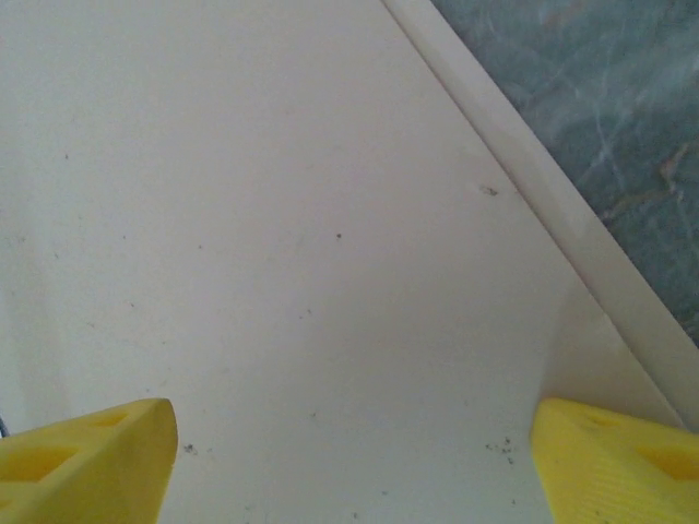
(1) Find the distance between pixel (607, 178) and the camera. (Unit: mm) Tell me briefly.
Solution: The depth is 82 mm.
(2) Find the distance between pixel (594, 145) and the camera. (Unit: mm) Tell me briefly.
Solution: The depth is 82 mm.
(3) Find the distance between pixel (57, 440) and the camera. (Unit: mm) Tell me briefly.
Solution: The depth is 71 mm.
